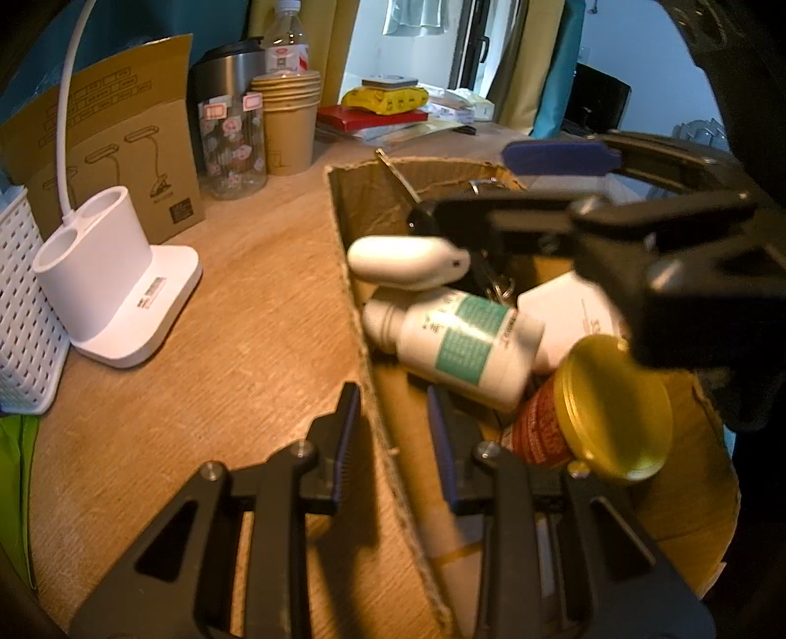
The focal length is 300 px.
To get to the white earbud case near x=405, y=260, must the floral bottle move right or left in the picture? Answer in JSON.
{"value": "right"}
When the gold-lidded jar is moved to the green label, does it go right or left in the photo? Answer in JSON.
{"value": "left"}
Is the floral bottle down or up from the white earbud case near x=405, y=260, going by the image? Answer in JSON.
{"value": "up"}
quick one: in the image, would the floral bottle go down or up to get to the gold-lidded jar? Answer in JSON.
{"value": "down"}
The green label doesn't move, so does the gold-lidded jar have to travel farther from the camera or closer to the camera to get to it? Answer in JSON.
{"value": "farther"}
